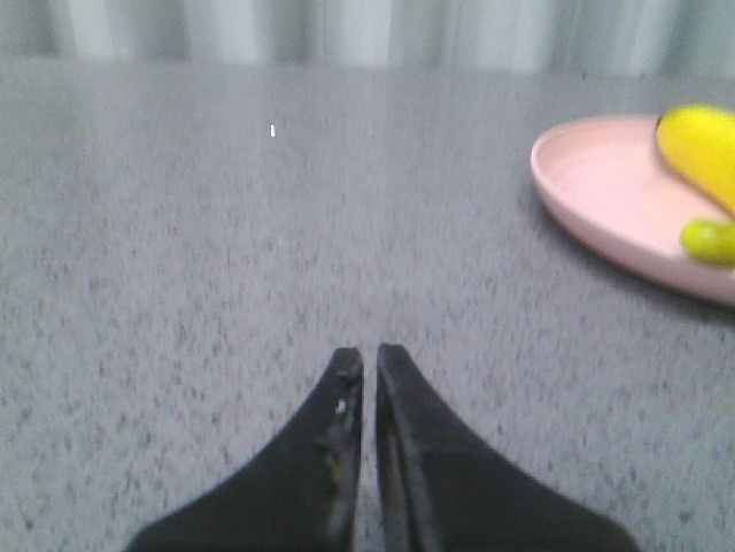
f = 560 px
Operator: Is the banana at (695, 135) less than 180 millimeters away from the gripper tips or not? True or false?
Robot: False.
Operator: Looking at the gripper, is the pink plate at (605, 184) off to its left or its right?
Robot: Right.
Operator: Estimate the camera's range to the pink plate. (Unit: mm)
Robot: 346 millimeters.
